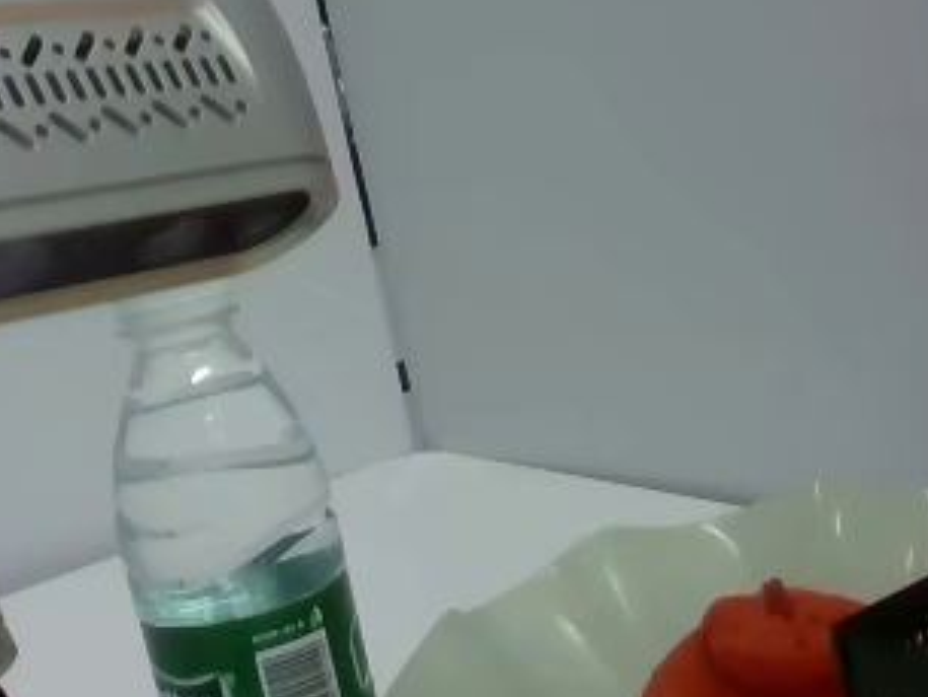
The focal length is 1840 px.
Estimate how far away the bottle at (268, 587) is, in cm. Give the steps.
Real span ≈ 5.7 cm
Edge pixels: (141, 618), (345, 570)
Span in the image = √((345 − 141)² + (618 − 570)²) = 210 px
Distance from the camera = focal length × real span / span in the image = 1840 × 5.7 / 210 = 49.9 cm
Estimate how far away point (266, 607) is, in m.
0.49
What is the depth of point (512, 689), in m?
0.52
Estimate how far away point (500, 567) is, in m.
0.76
